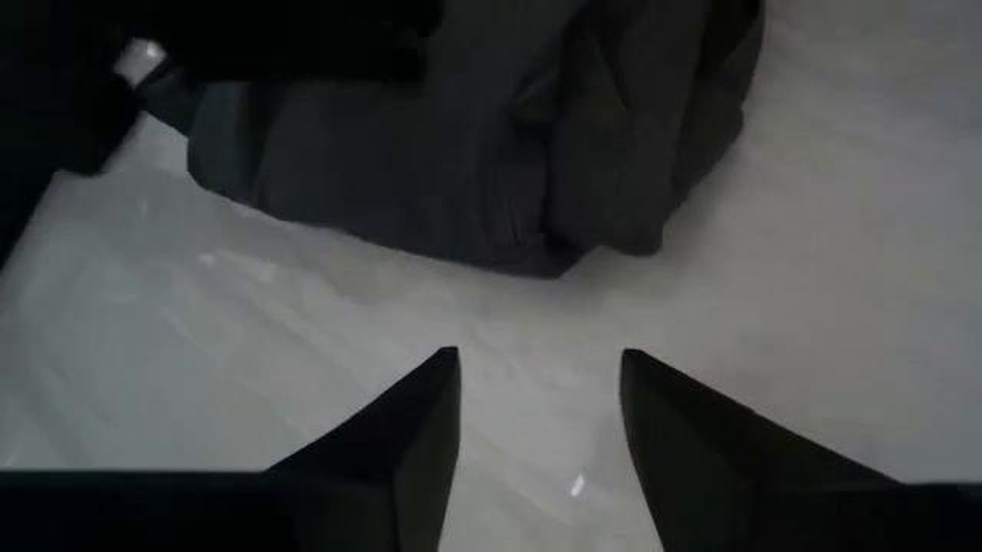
wrist-cam TCP alignment to the shorts at pixel (507, 154) ... Left: 0.6 centimetres, up: 3.5 centimetres
the shorts at pixel (507, 154) z-depth ... 17.9 centimetres
